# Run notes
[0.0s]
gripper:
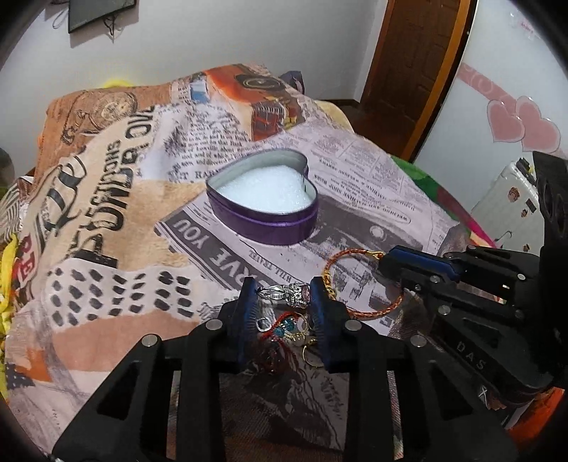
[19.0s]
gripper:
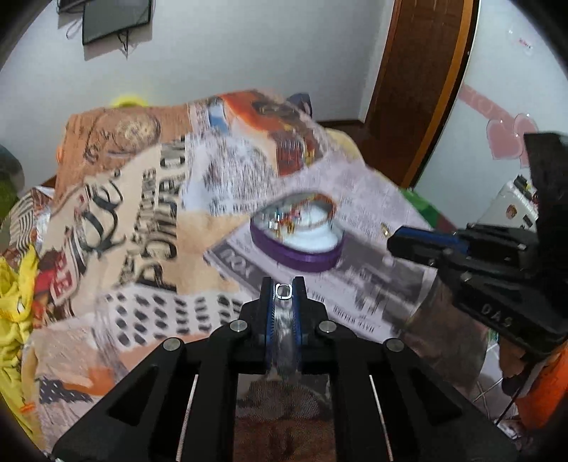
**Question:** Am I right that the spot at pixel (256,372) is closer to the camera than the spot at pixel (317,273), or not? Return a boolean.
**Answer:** True

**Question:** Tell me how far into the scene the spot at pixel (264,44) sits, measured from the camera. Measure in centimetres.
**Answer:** Approximately 104 centimetres

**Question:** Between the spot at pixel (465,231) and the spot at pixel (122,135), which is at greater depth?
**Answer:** The spot at pixel (122,135)

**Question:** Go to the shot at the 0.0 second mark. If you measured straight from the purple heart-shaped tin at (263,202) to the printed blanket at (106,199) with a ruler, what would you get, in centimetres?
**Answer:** Approximately 15 centimetres

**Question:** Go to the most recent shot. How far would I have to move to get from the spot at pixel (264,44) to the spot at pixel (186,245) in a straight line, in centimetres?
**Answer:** Approximately 146 centimetres

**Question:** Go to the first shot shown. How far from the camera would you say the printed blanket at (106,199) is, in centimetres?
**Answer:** Approximately 15 centimetres

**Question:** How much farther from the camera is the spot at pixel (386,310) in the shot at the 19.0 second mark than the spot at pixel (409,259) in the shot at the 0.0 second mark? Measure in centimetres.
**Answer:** 6 centimetres

